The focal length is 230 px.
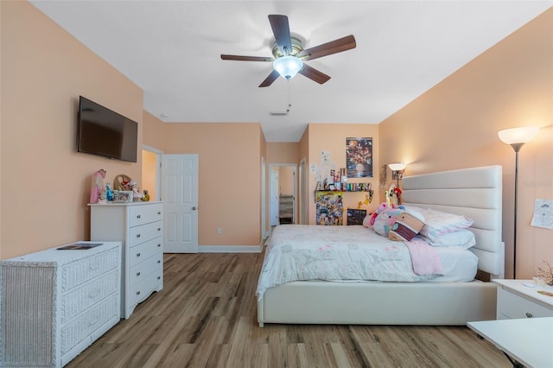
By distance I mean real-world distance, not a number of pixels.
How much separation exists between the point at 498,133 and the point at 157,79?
3.66m

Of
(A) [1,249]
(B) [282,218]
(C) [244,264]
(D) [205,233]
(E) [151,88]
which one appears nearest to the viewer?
(A) [1,249]

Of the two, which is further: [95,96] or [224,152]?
[224,152]

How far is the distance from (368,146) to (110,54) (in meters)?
4.35

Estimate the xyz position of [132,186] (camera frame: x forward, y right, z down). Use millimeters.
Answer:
(2672, -1703, 26)

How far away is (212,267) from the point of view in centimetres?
377

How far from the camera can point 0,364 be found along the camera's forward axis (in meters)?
1.60

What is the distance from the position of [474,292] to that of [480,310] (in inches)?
6.7

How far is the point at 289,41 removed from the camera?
1.74 m

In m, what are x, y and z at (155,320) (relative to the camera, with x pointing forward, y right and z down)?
(2.24, -1.20, 1.35)

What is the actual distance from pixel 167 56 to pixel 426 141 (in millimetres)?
3446

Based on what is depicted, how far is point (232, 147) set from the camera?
470 cm

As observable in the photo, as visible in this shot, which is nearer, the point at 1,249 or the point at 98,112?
the point at 1,249

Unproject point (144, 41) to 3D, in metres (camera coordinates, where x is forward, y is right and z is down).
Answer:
(2.13, -1.24, -1.35)

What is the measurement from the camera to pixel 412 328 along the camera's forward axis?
6.89ft

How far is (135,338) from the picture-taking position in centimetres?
197

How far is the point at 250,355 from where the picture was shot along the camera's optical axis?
1763 millimetres

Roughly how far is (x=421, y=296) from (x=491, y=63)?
235 cm

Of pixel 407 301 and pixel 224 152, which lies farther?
pixel 224 152

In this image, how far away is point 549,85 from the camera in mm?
1769

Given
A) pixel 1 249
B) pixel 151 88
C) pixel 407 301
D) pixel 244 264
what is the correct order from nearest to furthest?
pixel 1 249 → pixel 407 301 → pixel 151 88 → pixel 244 264

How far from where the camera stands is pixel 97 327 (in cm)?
192

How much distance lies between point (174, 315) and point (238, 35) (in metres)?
2.79
